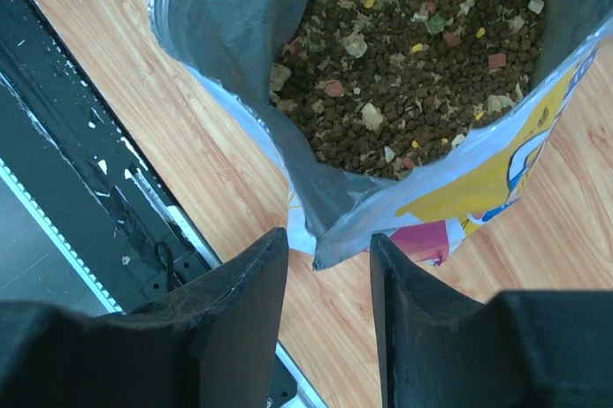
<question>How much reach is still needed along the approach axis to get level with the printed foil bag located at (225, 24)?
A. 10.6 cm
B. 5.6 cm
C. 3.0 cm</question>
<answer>A</answer>
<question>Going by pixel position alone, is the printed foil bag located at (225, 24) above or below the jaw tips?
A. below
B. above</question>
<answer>B</answer>
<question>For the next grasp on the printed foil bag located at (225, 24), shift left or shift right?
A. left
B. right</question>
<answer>A</answer>
